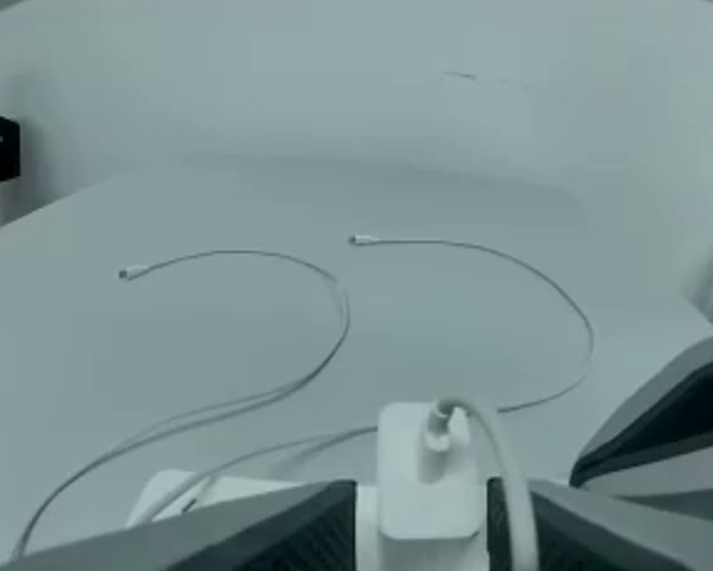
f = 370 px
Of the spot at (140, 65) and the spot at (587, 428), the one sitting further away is the spot at (140, 65).
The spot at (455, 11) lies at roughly seven hundred seventy-seven millimetres from the camera.
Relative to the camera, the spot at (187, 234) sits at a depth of four hundred seventy-one millimetres.
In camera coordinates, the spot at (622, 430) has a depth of one hundred twenty-one millimetres.
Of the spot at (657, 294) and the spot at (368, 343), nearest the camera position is the spot at (368, 343).
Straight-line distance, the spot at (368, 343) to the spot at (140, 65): one thousand two hundred fifty-five millimetres.
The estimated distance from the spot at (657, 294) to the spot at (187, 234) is five hundred eighty-seven millimetres.
